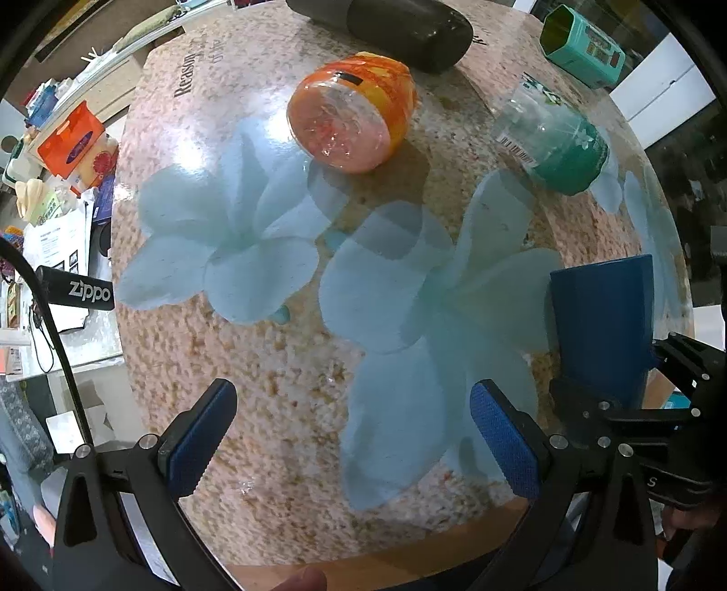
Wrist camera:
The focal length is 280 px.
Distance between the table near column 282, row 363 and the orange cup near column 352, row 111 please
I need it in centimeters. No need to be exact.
Approximately 14 cm.
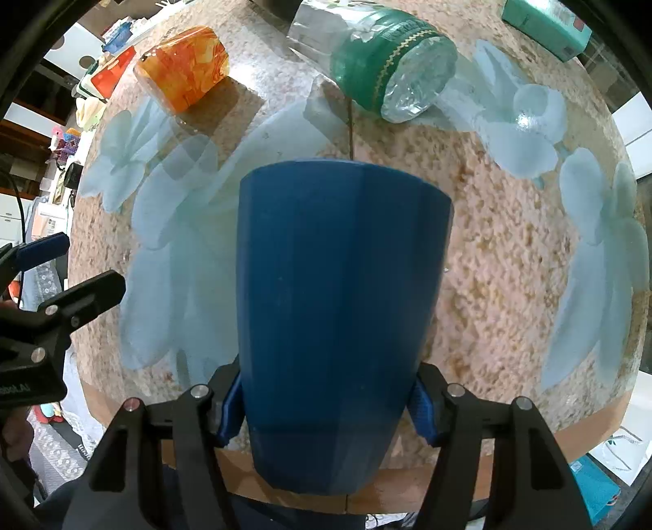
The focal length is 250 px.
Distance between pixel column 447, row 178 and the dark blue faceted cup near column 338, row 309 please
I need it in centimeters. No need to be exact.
Approximately 11 cm.
